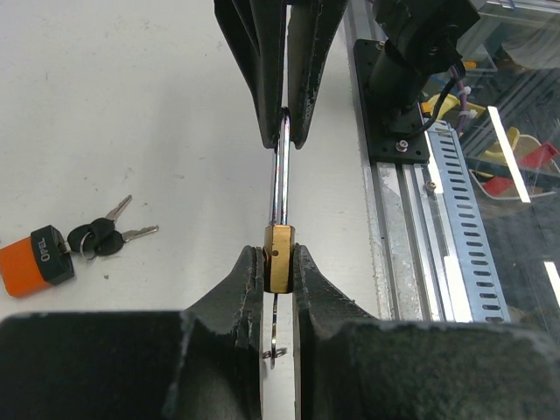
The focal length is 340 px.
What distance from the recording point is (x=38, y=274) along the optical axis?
0.835 feet

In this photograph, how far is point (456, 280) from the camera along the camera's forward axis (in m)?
0.325

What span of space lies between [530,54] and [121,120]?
60.0 centimetres

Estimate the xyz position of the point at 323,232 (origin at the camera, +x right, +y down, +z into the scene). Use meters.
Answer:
(0.041, 0.018, 0.327)

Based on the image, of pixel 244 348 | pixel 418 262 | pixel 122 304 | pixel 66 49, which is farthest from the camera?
pixel 66 49

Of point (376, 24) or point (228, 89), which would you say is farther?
point (376, 24)

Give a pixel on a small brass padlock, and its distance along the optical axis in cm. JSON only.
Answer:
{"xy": [280, 259], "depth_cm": 13.2}

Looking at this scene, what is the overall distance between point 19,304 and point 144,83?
0.251m

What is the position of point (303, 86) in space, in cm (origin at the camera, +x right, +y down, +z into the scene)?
(0.9, -5.2, 13.9)

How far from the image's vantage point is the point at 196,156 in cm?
34.6

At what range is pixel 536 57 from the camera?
526 millimetres

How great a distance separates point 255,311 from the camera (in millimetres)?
84

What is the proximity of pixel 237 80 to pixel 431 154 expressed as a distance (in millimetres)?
243

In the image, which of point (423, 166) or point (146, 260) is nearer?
point (146, 260)

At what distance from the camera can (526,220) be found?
0.370 metres

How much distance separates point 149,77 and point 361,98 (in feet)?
0.819

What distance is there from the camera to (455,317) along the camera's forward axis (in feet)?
1.010

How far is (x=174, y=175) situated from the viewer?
33.3 cm

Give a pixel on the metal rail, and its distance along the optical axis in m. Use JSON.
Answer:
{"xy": [411, 262], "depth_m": 0.329}
